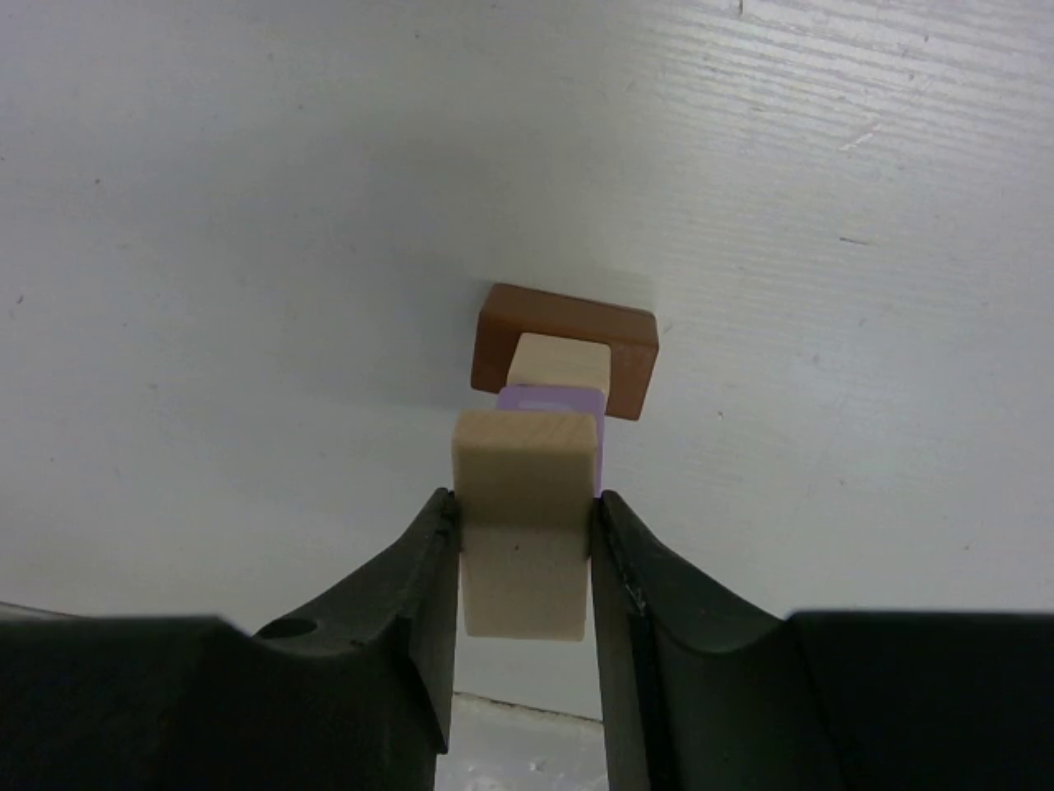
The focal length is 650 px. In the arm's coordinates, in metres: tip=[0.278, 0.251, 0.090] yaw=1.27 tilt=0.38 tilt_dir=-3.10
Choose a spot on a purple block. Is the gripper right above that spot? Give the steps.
Purple block: pixel (517, 396)
Where the gripper would land: (526, 501)
Offset right in the picture ≈ -0.008 m
Offset up in the picture ≈ 0.006 m
Picture right, in the arm's axes = (cos(yaw), sin(yaw)) = (cos(1.27), sin(1.27)) = (0.296, 0.955)
Picture up, in the arm's axes = (-sin(yaw), cos(yaw)) = (-0.955, 0.296)
Move = offset right × picture right + offset up × picture up = -0.008 × (0.296, 0.955) + 0.006 × (-0.955, 0.296) = (-0.008, -0.006) m
New position = tip + move = (0.278, 0.251) + (-0.008, -0.006) = (0.270, 0.245) m
Distance to move = √((-0.008)² + (-0.006)²) = 0.010 m
Lined up (within 0.02 m)? 0.010 < 0.02, so yes
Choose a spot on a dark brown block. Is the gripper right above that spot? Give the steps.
Dark brown block: pixel (514, 312)
Where the gripper would land: (526, 501)
Offset right in the picture ≈ -0.015 m
Offset up in the picture ≈ 0.015 m
Picture right, in the arm's axes = (cos(yaw), sin(yaw)) = (cos(1.27), sin(1.27)) = (0.296, 0.955)
Picture up, in the arm's axes = (-sin(yaw), cos(yaw)) = (-0.955, 0.296)
Move = offset right × picture right + offset up × picture up = -0.015 × (0.296, 0.955) + 0.015 × (-0.955, 0.296) = (-0.019, -0.010) m
New position = tip + move = (0.278, 0.251) + (-0.019, -0.010) = (0.259, 0.241) m
Distance to move = √((-0.019)² + (-0.010)²) = 0.021 m
Lined up (within 0.02 m)? 0.021 ≥ 0.02, so no
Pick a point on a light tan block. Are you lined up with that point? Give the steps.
Light tan block: pixel (524, 465)
Where the gripper would land: (526, 501)
Offset right in the picture ≈ 0.001 m
Offset up in the picture ≈ 0.016 m
Picture right, in the arm's axes = (cos(yaw), sin(yaw)) = (cos(1.27), sin(1.27)) = (0.296, 0.955)
Picture up, in the arm's axes = (-sin(yaw), cos(yaw)) = (-0.955, 0.296)
Move = offset right × picture right + offset up × picture up = 0.001 × (0.296, 0.955) + 0.016 × (-0.955, 0.296) = (-0.015, 0.006) m
New position = tip + move = (0.278, 0.251) + (-0.015, 0.006) = (0.263, 0.257) m
Distance to move = √((-0.015)² + 0.006²) = 0.016 m
Lined up (within 0.02 m)? 0.016 < 0.02, so yes
